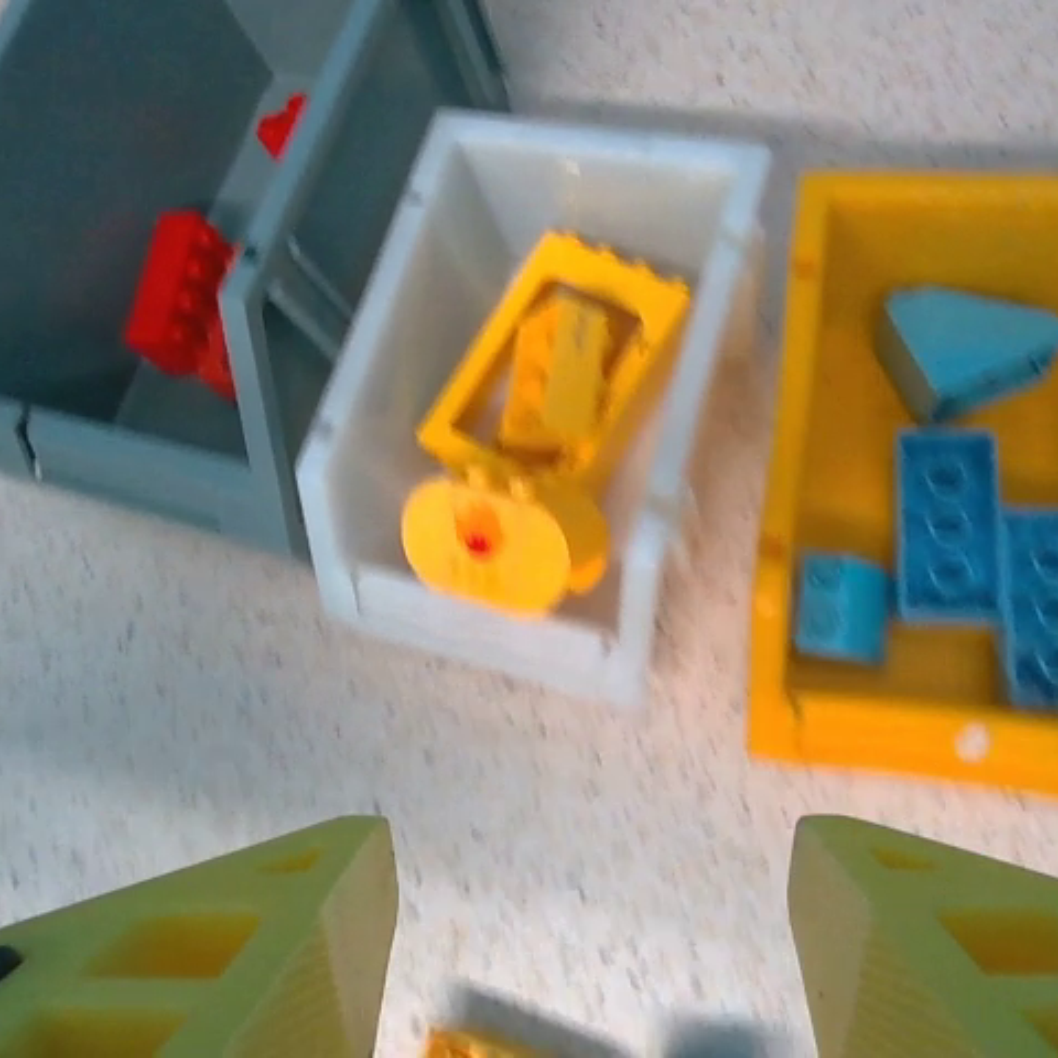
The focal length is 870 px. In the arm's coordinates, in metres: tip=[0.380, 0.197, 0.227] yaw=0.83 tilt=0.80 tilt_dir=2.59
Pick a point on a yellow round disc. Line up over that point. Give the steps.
Yellow round disc: pixel (499, 541)
Spot straight below the gripper: (709, 838)
Offset right in the picture ≈ -0.058 m
Offset up in the picture ≈ 0.090 m
Picture right, in the arm's axes = (cos(yaw), sin(yaw)) = (cos(0.83), sin(0.83)) = (0.675, 0.738)
Picture up, in the arm's axes = (-sin(yaw), cos(yaw)) = (-0.738, 0.675)
Move = offset right · picture right + offset up · picture up = -0.058 · (0.675, 0.738) + 0.090 · (-0.738, 0.675) = (-0.106, 0.018) m
New position = tip + move = (0.380, 0.197) + (-0.106, 0.018) = (0.274, 0.215) m
Length of the move = √((-0.106)² + 0.018²) = 0.108 m
Lined up before the move (within 0.02 m)? 0.108 ≥ 0.02, so no
